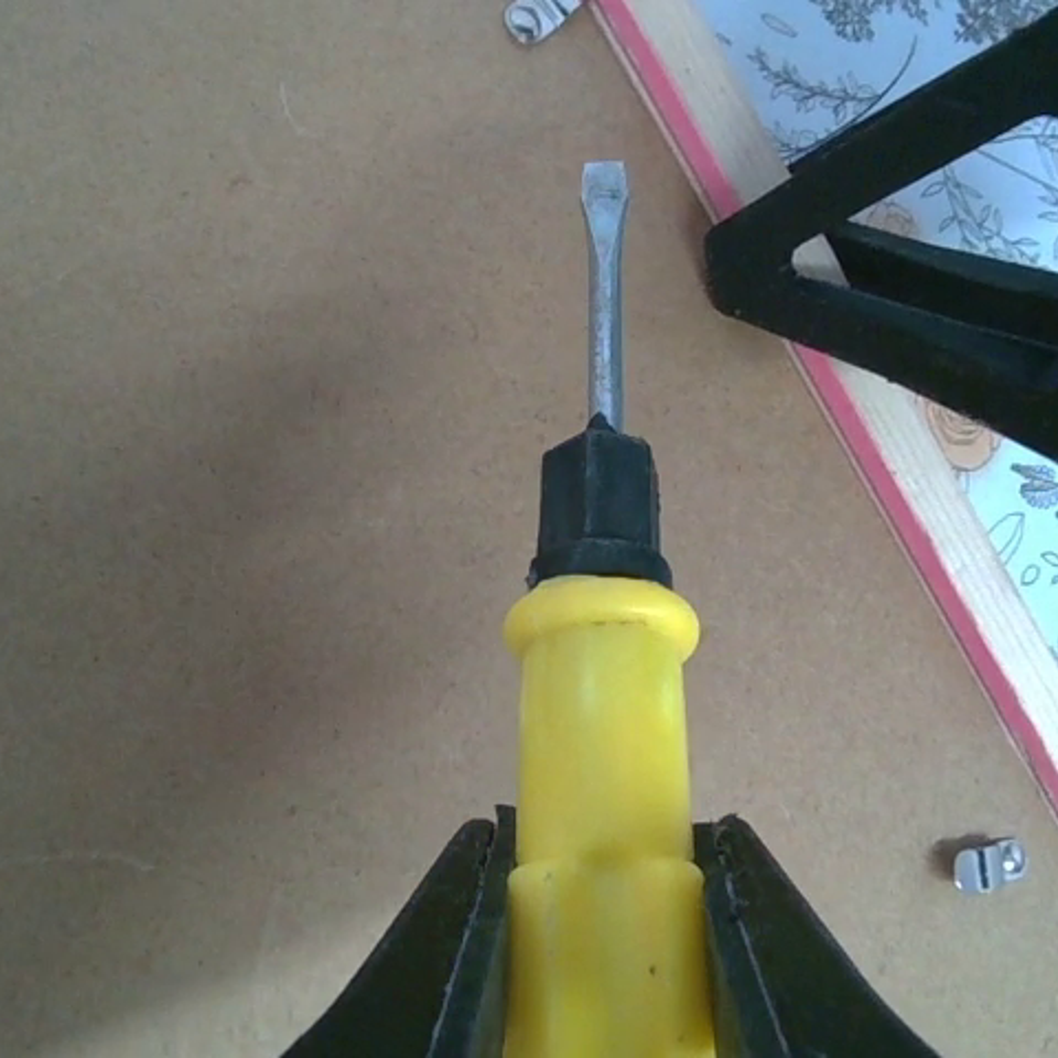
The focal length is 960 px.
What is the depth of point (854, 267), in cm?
17.1
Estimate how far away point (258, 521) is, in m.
0.129
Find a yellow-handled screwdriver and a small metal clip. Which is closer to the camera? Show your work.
Yellow-handled screwdriver: pixel (611, 992), depth ≈ 7.0 cm
Small metal clip: pixel (988, 865), depth ≈ 17.6 cm
Compare the depths: 7.0 < 17.6
Answer: yellow-handled screwdriver
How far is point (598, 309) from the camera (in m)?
0.116
